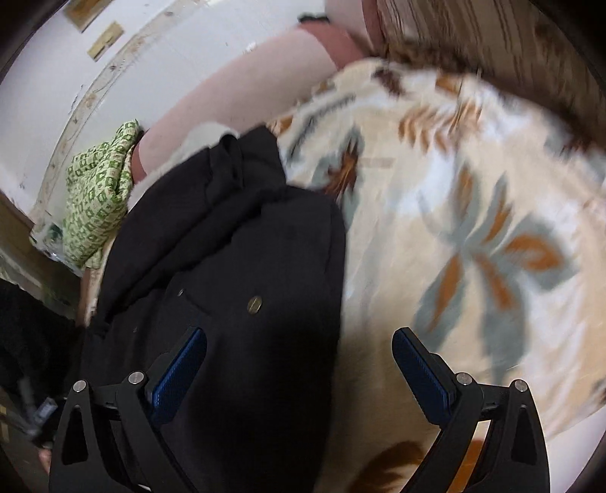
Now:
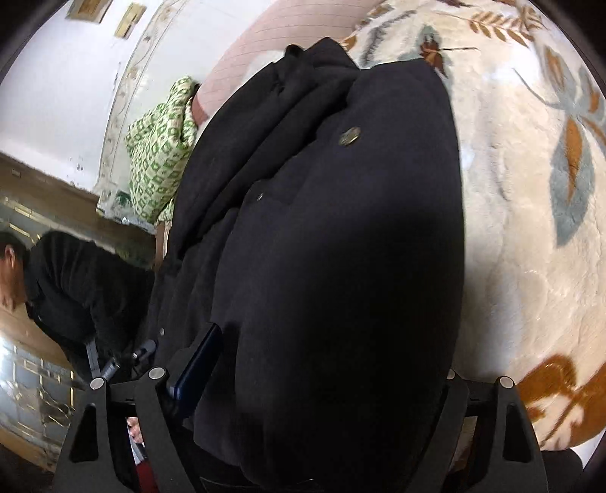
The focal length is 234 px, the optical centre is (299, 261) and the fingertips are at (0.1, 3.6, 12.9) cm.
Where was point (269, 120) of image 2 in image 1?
[193, 217]
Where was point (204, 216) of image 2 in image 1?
[131, 289]
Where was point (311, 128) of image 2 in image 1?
[227, 234]
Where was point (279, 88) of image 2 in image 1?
[208, 178]
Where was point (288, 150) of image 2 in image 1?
[205, 250]
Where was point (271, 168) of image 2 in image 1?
[190, 262]
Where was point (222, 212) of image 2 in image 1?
[147, 291]
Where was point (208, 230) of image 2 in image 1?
[134, 302]
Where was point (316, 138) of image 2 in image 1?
[231, 242]
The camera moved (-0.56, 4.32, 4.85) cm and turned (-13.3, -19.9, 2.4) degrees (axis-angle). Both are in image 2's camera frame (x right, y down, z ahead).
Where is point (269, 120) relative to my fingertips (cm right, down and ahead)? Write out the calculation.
Same point in image 1: (193, 217)
Lens distortion: too large to triangulate
Depth by eye ≈ 22.9 cm
Right of the camera ≈ -3.4 cm
Down from the camera ≈ -15.9 cm
Offset = (right, down, depth) - fingertips = (-3.4, -15.9, 22.9) - (0.1, 3.6, 12.9) = (-3.5, -19.5, 10.0) cm
Would closing now pinch that exact spot? no
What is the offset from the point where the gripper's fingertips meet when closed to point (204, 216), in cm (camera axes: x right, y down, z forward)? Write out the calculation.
Same point in image 1: (131, 289)
Lens distortion: too large to triangulate
Depth by eye ≈ 32.4 cm
Right of the camera ≈ -14.2 cm
Down from the camera ≈ -6.7 cm
Offset = (right, down, depth) - fingertips = (-14.2, -6.7, 32.4) - (0.1, 3.6, 12.9) = (-14.3, -10.3, 19.5) cm
Would closing now pinch that exact spot? no
